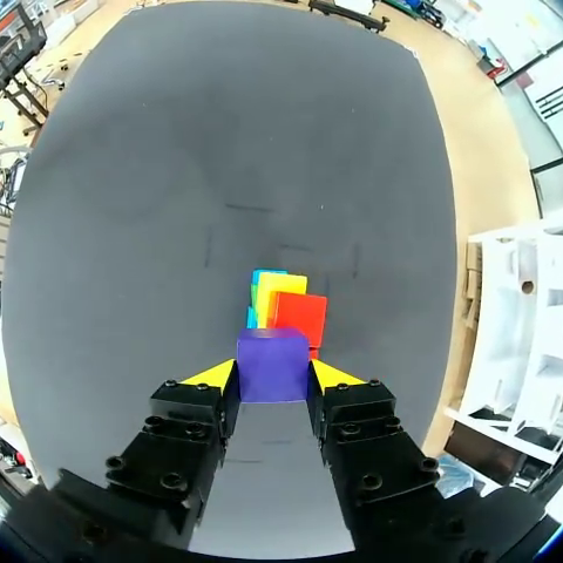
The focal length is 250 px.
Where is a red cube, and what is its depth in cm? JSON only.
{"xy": [291, 310], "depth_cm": 13.9}
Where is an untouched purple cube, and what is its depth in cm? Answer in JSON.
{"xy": [272, 354], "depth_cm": 10.8}
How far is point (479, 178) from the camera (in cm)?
130.3
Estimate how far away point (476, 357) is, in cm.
106.5
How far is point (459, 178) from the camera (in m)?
1.255
